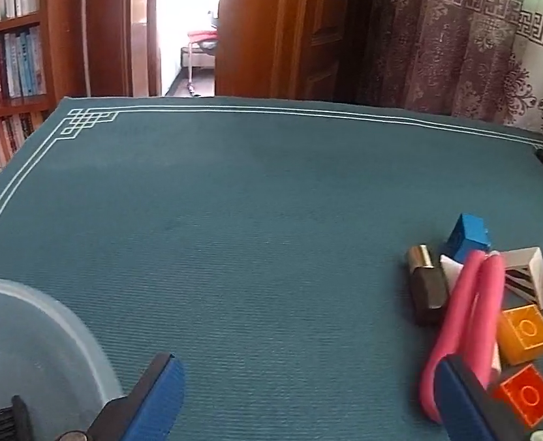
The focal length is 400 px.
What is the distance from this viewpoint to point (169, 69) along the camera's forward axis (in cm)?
269.2

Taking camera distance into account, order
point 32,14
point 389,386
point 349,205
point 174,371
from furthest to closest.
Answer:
point 32,14
point 349,205
point 389,386
point 174,371

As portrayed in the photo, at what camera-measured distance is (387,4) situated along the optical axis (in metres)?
0.765

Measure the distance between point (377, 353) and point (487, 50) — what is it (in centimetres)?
56.5

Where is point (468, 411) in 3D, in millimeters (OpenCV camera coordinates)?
(46, 45, 78)

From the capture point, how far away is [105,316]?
22.5 centimetres

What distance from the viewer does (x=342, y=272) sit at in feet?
0.878

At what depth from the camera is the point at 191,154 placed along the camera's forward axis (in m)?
0.383

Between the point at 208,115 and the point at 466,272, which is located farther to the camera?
the point at 208,115

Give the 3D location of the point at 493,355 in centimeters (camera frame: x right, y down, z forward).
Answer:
(11.5, 6.9, 17.8)

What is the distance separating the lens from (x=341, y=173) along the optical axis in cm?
37.1

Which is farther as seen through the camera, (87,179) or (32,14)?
(32,14)

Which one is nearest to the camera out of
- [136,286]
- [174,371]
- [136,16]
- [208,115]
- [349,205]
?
[174,371]

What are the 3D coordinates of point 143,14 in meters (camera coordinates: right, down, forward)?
(-0.445, -0.708, 1.195)

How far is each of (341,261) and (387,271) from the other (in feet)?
0.110

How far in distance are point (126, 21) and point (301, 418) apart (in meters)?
1.205

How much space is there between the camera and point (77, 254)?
0.870 feet

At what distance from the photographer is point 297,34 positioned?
0.700 m

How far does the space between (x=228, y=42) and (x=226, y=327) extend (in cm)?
45.3

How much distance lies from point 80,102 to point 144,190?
25.7 cm

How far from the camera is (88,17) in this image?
102.2 cm

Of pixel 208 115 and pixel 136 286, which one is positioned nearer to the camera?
pixel 136 286

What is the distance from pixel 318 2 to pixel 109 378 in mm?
773
